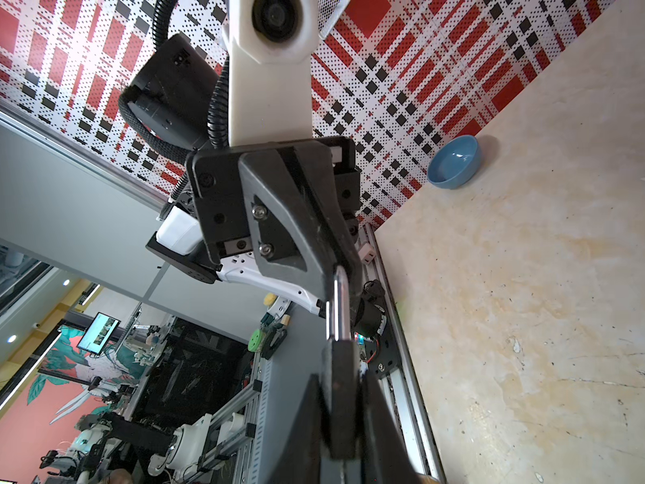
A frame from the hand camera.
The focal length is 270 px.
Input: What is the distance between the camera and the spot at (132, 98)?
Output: 18.4 cm
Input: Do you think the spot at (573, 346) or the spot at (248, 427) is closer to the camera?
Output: the spot at (573, 346)
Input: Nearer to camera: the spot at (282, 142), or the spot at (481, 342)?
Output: the spot at (282, 142)
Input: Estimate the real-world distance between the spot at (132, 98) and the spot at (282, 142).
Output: 11.1 cm
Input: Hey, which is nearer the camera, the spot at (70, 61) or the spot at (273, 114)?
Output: the spot at (273, 114)
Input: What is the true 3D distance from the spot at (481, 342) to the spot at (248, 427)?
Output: 64.1 cm
